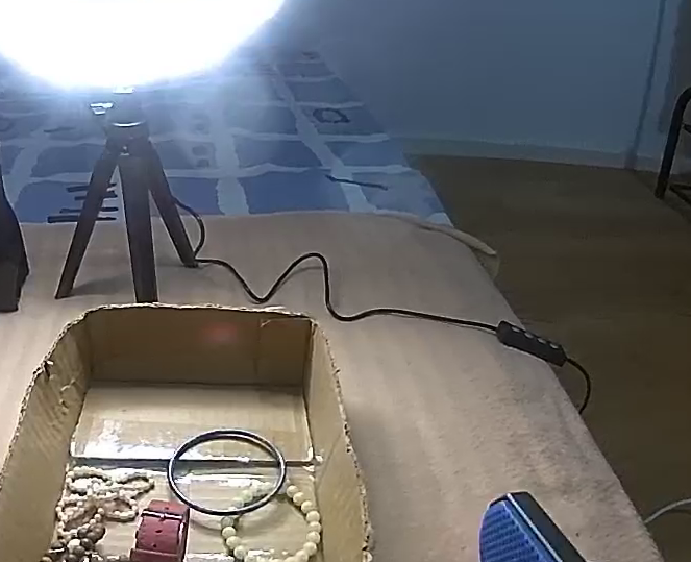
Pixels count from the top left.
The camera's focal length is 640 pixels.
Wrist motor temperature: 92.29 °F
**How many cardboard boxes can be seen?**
One

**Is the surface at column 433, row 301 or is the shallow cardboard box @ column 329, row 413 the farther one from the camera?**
the surface at column 433, row 301

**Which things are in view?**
Cardboard box, beaded jewelry, dark ring-shaped bangle, red strap, tripod light, black cable, blue and black object, beige cloth, blue patterned fabric

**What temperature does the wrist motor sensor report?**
The wrist motor sensor reports 92.29 °F.

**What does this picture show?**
An open cardboard box holding some jewelry and a red strap sits on a beige cloth, near a bright light on a tripod.

